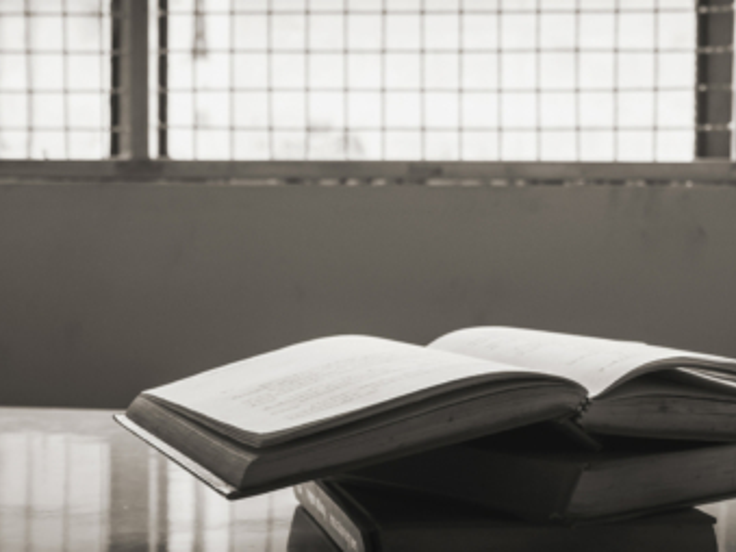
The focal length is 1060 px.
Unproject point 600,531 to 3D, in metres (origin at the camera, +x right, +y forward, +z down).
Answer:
(0.12, 0.52, 0.13)

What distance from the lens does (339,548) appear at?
567 mm

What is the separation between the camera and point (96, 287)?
2.37m

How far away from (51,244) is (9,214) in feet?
0.37

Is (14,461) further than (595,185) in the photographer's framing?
No

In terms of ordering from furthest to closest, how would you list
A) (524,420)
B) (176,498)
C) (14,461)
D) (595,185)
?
(595,185), (14,461), (176,498), (524,420)

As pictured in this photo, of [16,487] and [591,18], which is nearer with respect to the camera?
[16,487]

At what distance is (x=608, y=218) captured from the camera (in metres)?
2.14

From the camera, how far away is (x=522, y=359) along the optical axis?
0.68m

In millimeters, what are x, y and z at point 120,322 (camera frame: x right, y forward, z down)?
(-530, 2361, 101)

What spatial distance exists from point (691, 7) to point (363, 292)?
3.09 ft

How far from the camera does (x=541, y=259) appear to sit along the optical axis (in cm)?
217

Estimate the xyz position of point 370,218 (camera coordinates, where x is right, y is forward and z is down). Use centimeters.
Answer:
(1, 223, -12)

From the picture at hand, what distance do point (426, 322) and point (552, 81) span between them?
2.00ft

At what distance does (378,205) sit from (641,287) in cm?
58

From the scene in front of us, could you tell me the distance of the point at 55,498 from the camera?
2.34 ft

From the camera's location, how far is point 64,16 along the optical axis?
2533mm

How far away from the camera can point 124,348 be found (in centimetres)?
237

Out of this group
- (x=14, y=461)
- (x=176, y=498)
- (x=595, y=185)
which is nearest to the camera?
(x=176, y=498)

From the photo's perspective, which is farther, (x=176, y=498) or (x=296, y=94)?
(x=296, y=94)

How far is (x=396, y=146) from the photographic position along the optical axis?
2.41 metres

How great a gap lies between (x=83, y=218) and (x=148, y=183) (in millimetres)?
156

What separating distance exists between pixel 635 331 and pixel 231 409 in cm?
171
